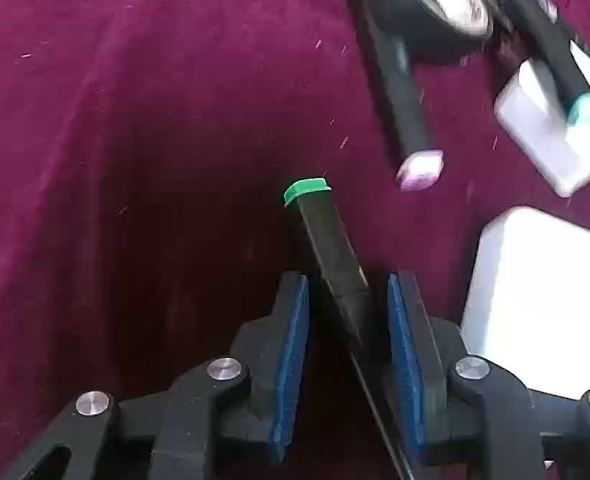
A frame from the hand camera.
> From the camera's point of view, is the white adapter located at (540, 293) or the surface at (507, 23) farther away?
surface at (507, 23)
> I'd like the distance from the camera to the surface at (157, 249). Measure in inches. Leave out the unit.
5.2
> How much distance lies between the white adapter located at (540, 293) and the surface at (507, 23), point to point (inches)? Leave out the unit.
4.5
> Tell me how far into the scene the surface at (324, 387) sits, measured from the camera. Measure in inches. Leave out the unit.
5.0
> From the camera, how far is the surface at (202, 345) (inches)? Leave out the unit.
5.0
